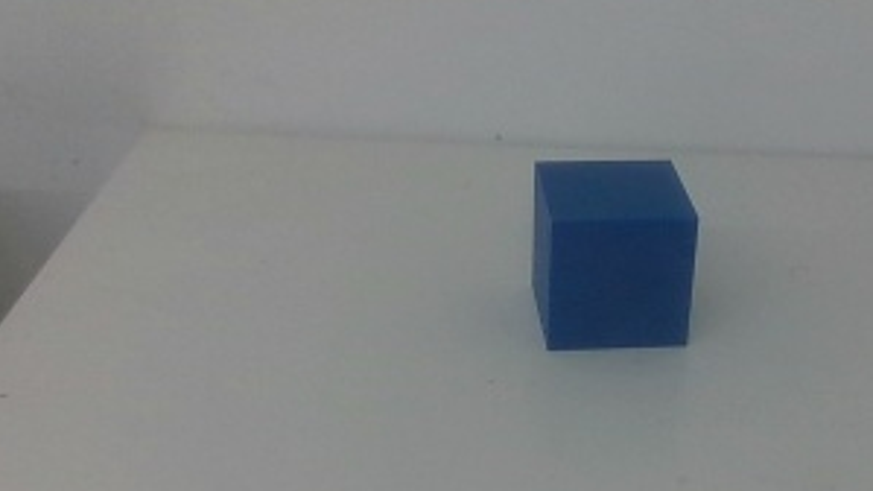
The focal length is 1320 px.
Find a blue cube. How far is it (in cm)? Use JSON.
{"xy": [614, 211], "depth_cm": 44.7}
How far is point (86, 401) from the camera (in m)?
0.440
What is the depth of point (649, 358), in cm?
47.5
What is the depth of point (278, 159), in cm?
61.7
